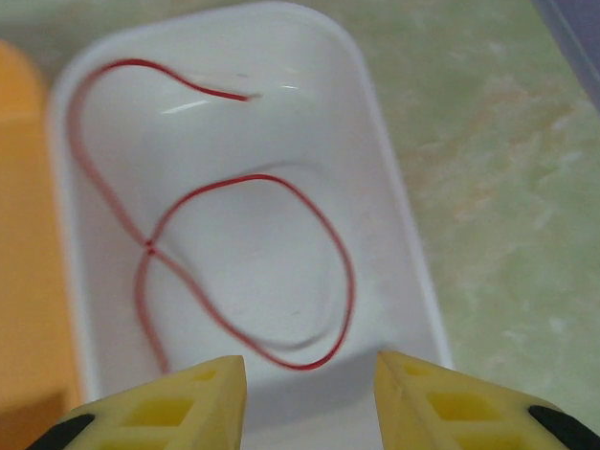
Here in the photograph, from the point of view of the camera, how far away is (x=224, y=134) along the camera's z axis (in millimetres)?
249

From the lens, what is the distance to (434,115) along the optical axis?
257mm

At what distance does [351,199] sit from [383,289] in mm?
60

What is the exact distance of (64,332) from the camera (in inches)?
8.94

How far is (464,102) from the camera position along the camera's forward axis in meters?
0.259

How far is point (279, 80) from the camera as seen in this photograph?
0.247 m

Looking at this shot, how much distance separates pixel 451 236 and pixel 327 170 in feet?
0.301

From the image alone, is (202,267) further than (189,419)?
Yes

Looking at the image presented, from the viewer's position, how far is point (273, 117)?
251 millimetres

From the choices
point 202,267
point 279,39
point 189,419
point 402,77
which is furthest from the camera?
point 402,77

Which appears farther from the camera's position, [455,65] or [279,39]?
[455,65]

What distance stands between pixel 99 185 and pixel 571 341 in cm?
30.0

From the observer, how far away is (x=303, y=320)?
0.757 feet

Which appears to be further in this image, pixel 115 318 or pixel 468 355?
pixel 468 355

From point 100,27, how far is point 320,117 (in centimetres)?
17.4

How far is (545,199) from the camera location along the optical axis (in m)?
0.247

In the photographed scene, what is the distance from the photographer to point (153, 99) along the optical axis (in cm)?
23.6

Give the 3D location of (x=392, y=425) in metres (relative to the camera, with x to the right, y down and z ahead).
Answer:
(0.019, 0.041, 0.076)

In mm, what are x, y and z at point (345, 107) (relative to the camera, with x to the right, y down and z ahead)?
(27, -69, 220)

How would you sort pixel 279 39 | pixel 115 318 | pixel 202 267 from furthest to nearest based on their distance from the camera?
pixel 202 267 > pixel 279 39 > pixel 115 318

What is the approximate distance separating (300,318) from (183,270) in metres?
0.079

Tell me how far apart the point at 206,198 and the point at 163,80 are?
0.076 m

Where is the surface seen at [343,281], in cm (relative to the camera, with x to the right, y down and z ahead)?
(2.7, 3.6, 23.5)
